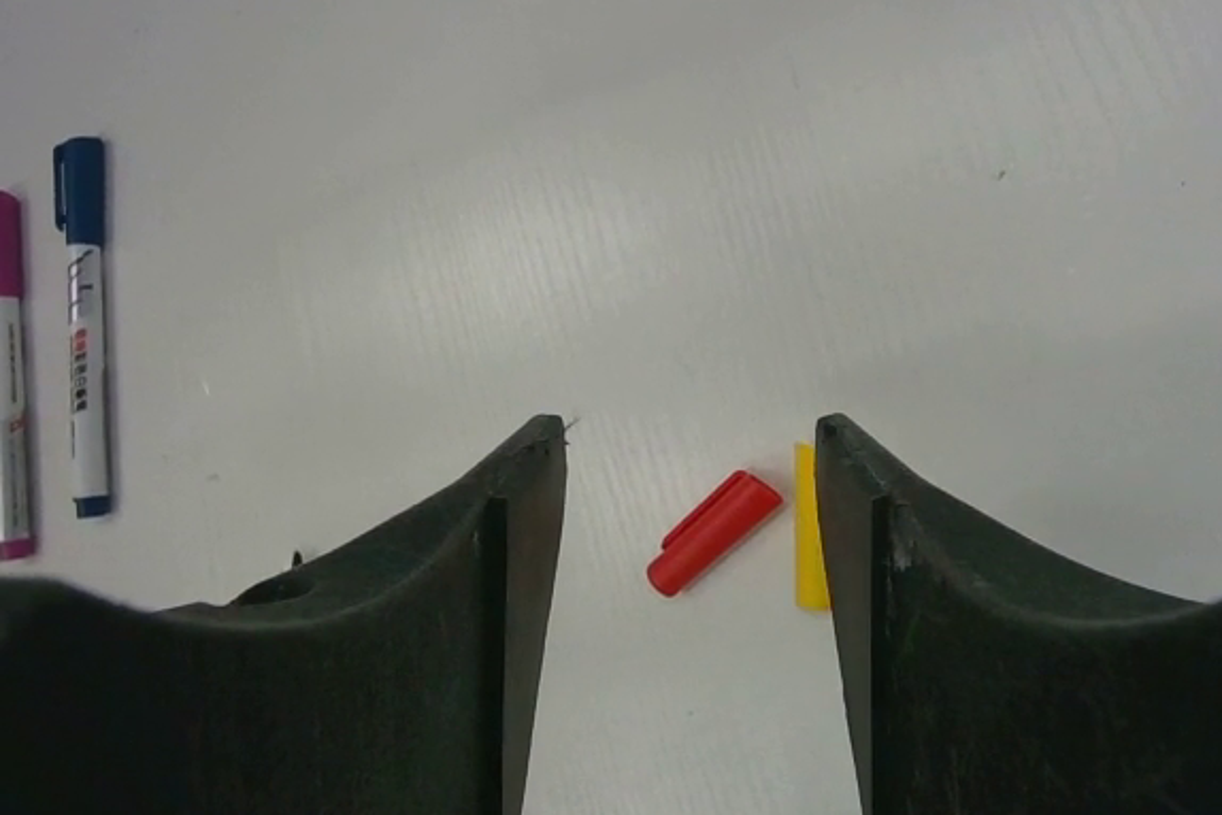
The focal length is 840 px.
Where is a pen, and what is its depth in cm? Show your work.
Location: (77, 162)
Edges: (79, 137), (84, 518)
Size in pixels = √((84 − 79)² + (518 − 137)²) = 381 px
Physical size ≈ 14.0 cm
Distance = focal length × physical size ÷ size in pixels = 840 × 14.0 ÷ 381 = 30.9 cm
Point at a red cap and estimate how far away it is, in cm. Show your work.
Location: (746, 503)
Edges: (653, 585), (763, 484)
Size in pixels = √((763 − 653)² + (585 − 484)²) = 149 px
Physical size ≈ 4.1 cm
Distance = focal length × physical size ÷ size in pixels = 840 × 4.1 ÷ 149 = 23.1 cm
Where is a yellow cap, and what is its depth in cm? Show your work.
Location: (805, 558)
Edges: (808, 445), (813, 609)
Size in pixels = √((813 − 808)² + (609 − 445)²) = 164 px
Physical size ≈ 4.2 cm
Distance = focal length × physical size ÷ size in pixels = 840 × 4.2 ÷ 164 = 21.5 cm
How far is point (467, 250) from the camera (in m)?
0.258
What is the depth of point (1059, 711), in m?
0.054
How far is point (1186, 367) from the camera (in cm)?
19.2
